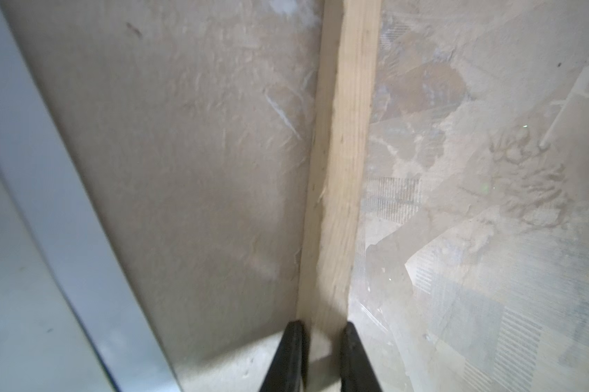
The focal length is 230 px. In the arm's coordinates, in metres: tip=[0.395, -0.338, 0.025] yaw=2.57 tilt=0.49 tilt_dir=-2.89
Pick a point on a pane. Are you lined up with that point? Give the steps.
Pane: pixel (517, 141)
Spot straight below the gripper: (317, 336)
Error right in the image ≈ 0.125 m
Error up in the image ≈ 0.078 m
Image right, in the arm's axes = (cos(yaw), sin(yaw)) = (cos(2.57), sin(2.57)) = (-0.841, 0.541)
Image up, in the arm's axes = (-sin(yaw), cos(yaw)) = (-0.541, -0.841)
Move = error right × image right + error up × image up = 0.125 × (-0.841, 0.541) + 0.078 × (-0.541, -0.841) = (-0.147, 0.002) m
Goal = tip + move = (0.395, -0.338) + (-0.147, 0.002) = (0.248, -0.336) m
Length of the move = √((-0.147)² + 0.002²) = 0.147 m
Lined up (within 0.02 m)? 0.147 ≥ 0.02, so no
